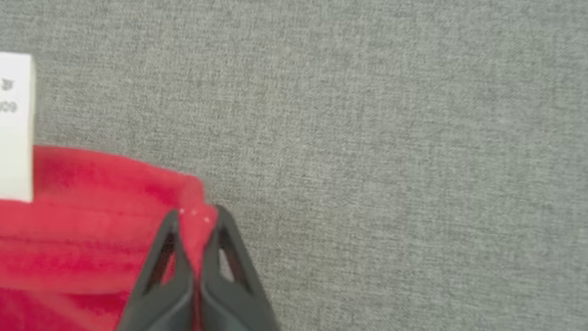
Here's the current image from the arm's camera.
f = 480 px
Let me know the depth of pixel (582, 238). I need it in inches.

7.1 inches.

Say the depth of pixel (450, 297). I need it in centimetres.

17.0 centimetres.

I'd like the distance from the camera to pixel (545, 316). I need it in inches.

6.8 inches.

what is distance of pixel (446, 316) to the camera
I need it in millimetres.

169 millimetres.

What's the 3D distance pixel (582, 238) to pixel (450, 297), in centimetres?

4.8 centimetres.

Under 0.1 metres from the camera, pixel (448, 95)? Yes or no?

No.

